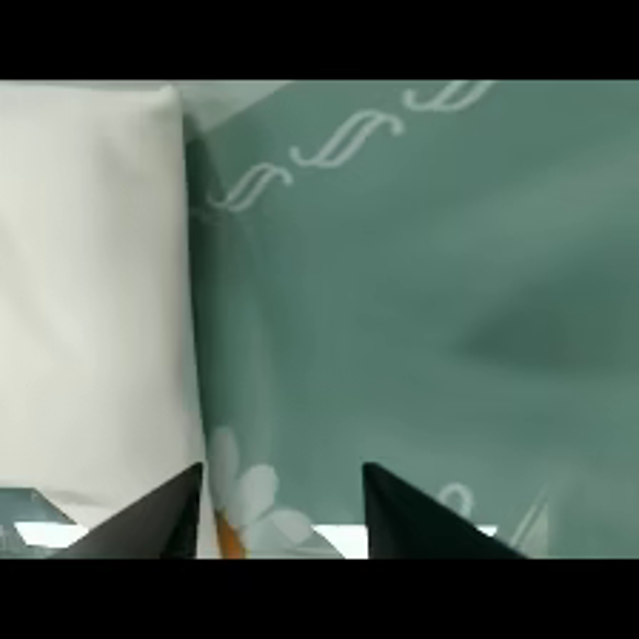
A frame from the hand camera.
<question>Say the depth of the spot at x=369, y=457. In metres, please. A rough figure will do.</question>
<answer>0.21 metres</answer>
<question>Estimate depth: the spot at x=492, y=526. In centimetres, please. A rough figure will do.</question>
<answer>19 centimetres</answer>
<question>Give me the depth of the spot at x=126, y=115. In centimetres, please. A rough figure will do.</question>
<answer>20 centimetres</answer>
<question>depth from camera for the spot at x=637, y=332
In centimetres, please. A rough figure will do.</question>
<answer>15 centimetres</answer>
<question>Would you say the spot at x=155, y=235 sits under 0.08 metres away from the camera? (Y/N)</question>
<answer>N</answer>
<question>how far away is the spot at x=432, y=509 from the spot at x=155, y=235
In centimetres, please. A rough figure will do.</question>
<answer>12 centimetres</answer>
